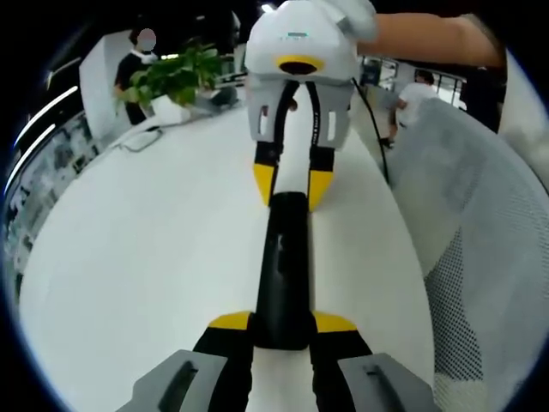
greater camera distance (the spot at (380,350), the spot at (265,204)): The spot at (265,204)
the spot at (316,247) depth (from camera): 162 millimeters
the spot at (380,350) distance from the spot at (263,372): 87 millimeters
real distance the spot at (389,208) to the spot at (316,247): 111 millimeters
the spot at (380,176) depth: 240 millimeters
